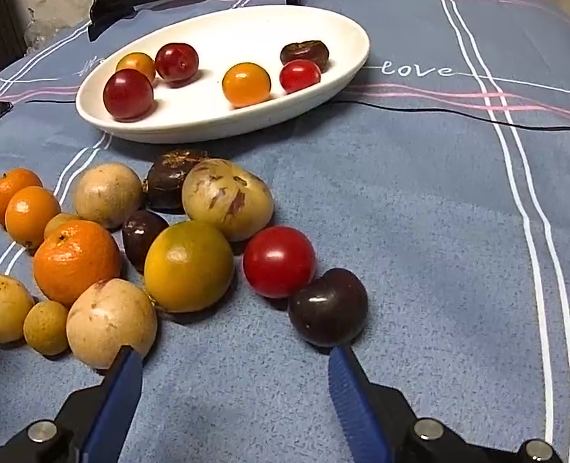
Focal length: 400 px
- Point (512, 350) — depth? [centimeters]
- 14.0 cm
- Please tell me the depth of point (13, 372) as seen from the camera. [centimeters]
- 15.3 cm
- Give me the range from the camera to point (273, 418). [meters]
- 0.137 m
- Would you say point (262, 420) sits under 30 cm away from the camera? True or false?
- True
